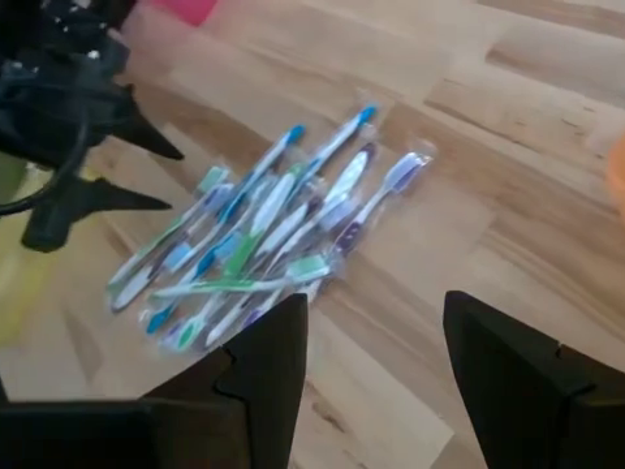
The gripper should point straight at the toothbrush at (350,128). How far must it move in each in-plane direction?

0.4 cm left and 1.6 cm up

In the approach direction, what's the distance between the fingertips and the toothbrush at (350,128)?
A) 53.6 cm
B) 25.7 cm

B) 25.7 cm

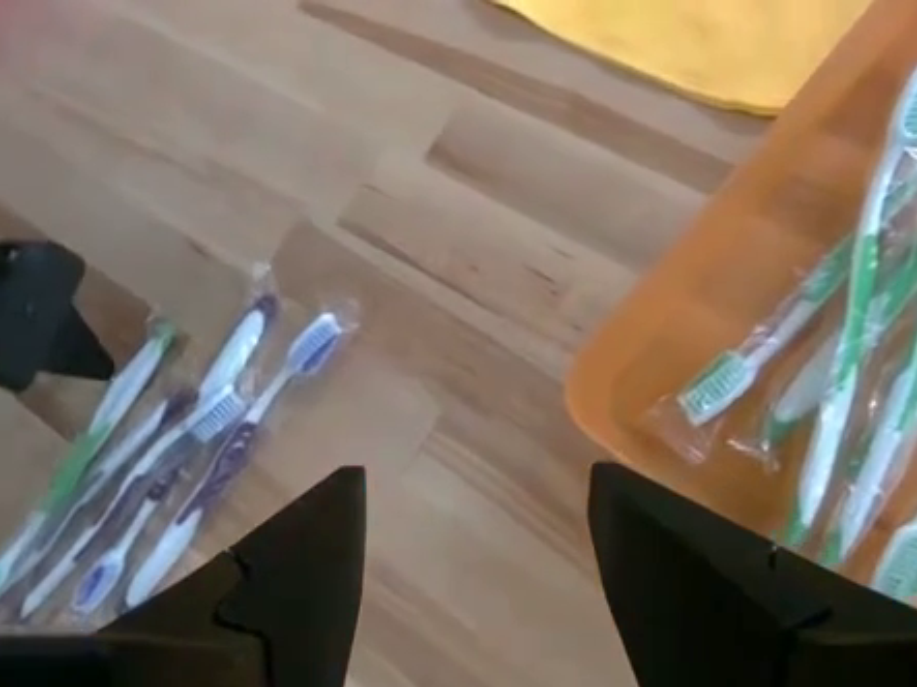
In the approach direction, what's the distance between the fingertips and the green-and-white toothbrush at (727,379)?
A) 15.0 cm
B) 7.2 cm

A) 15.0 cm

